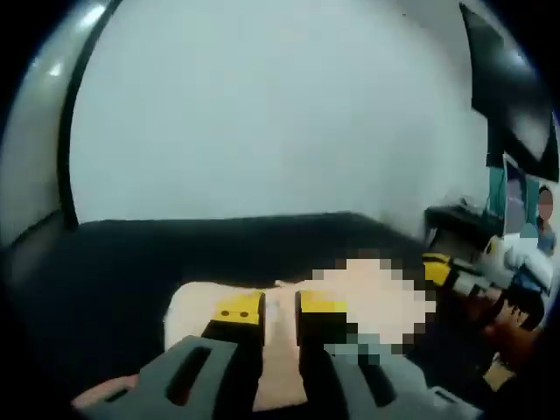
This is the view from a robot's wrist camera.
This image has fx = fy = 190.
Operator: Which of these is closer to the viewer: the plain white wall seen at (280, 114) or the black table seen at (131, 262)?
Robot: The black table.
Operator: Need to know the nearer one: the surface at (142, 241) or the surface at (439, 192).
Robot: The surface at (142, 241).
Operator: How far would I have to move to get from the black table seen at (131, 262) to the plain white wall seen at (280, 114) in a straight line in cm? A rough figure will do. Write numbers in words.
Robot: Sixty-one centimetres.
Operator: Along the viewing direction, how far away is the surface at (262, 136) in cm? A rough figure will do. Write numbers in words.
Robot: Fifty-eight centimetres.
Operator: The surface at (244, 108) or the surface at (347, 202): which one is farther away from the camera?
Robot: The surface at (347, 202).
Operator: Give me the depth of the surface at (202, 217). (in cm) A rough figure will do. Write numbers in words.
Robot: Sixty centimetres.
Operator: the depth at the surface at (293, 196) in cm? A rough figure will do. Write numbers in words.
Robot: Sixty-eight centimetres.
